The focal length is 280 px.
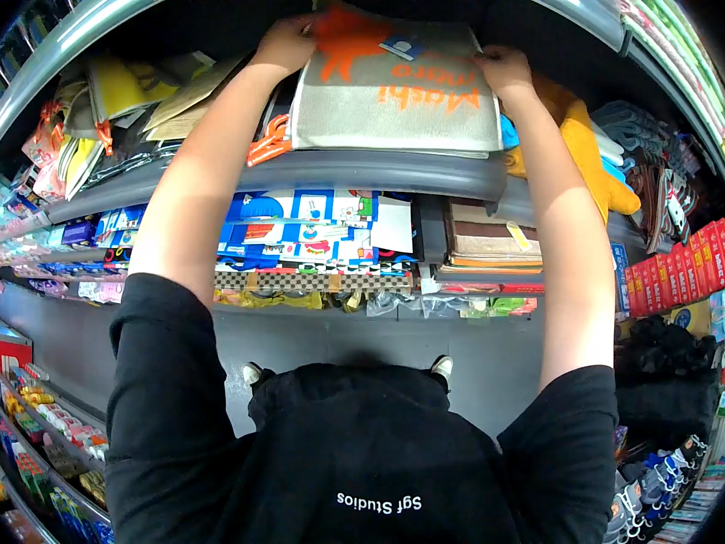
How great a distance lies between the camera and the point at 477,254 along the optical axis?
0.599 metres

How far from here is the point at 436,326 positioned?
1226 millimetres

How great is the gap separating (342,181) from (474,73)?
0.882ft

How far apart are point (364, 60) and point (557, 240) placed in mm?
312

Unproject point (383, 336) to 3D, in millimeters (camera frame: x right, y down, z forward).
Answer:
(95, 287, 1227)

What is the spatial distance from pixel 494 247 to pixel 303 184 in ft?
1.467

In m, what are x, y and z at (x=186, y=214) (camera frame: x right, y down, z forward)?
(-0.136, -0.046, 0.182)

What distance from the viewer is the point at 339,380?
1.452 feet

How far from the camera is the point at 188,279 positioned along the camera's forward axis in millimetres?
185

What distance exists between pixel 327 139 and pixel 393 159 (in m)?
0.124

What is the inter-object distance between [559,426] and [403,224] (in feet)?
1.463

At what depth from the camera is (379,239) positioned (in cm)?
51.6

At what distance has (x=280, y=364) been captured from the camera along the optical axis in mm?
1289

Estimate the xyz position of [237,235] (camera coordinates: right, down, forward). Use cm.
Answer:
(-25.2, -7.5, 51.9)

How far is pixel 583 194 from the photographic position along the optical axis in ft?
0.655

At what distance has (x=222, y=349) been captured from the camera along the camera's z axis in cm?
123.5

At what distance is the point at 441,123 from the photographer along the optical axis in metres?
0.294
